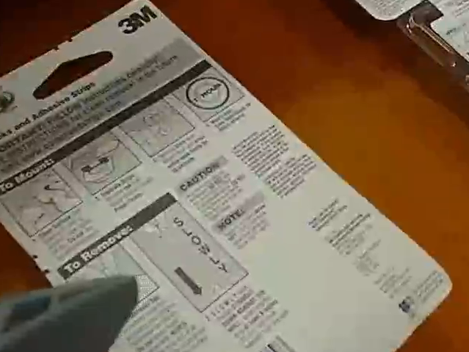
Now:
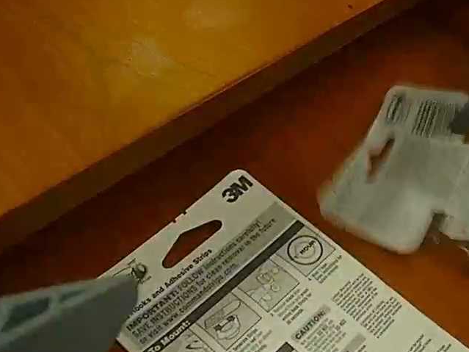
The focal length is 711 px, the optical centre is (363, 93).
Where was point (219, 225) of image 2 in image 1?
[108, 57]
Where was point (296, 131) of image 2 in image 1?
out of view
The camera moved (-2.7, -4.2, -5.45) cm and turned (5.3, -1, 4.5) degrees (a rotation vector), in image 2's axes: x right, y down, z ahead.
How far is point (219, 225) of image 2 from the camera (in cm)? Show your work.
Match in image 1: (108, 57)
Lens distortion: too large to triangulate
Depth by eye ≈ 32.9 cm
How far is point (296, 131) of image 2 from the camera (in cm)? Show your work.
Match in image 1: out of view, so can't triangulate
Depth by eye ≈ 41.1 cm
